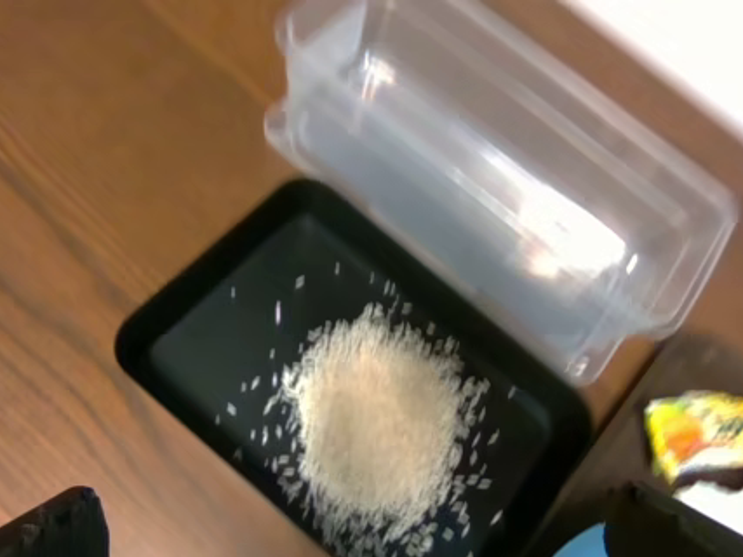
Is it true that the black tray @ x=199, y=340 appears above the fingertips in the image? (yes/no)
Yes.
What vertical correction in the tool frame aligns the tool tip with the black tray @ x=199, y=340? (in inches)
down 4.2
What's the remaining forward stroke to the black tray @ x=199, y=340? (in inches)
10.2
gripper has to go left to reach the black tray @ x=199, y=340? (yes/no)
Yes.
